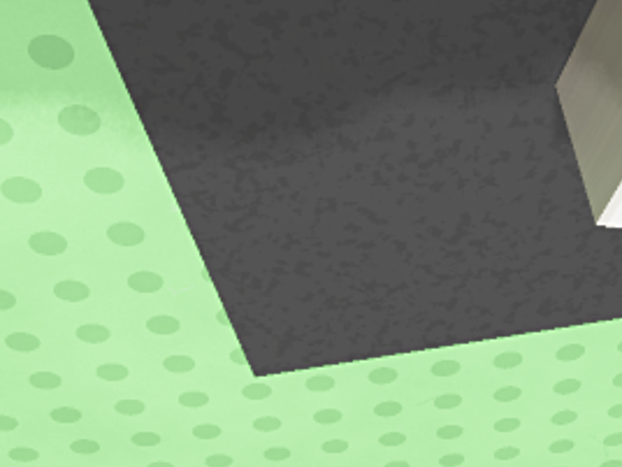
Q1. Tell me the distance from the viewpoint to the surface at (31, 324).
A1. 28 centimeters

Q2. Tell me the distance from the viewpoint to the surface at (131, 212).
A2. 25 centimeters

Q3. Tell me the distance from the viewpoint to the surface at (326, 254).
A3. 27 centimeters

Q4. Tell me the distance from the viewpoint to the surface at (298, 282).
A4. 27 centimeters

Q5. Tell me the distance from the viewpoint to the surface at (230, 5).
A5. 21 centimeters

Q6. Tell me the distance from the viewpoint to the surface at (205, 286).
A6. 27 centimeters

